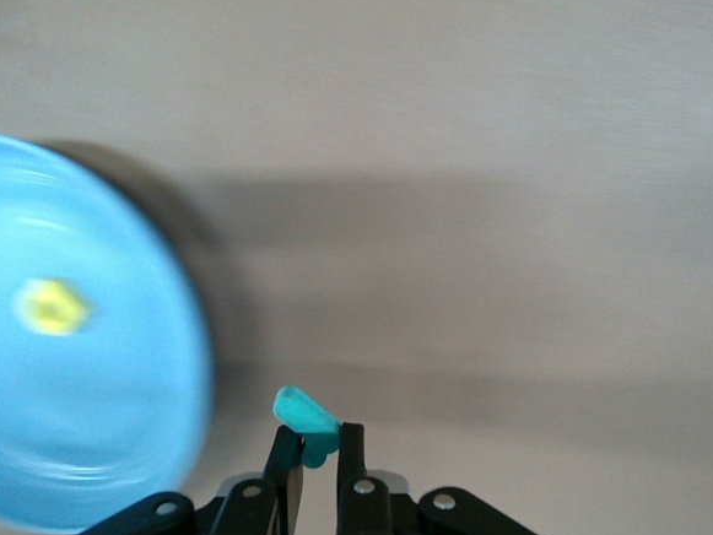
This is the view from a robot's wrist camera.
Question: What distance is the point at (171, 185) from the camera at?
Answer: 20.9 cm

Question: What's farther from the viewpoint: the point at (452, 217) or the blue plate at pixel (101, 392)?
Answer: the blue plate at pixel (101, 392)

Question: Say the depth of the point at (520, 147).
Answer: 18.1 cm

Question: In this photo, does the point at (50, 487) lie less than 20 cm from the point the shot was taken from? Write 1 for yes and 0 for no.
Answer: 0

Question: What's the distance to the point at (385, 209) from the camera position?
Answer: 19.5 cm

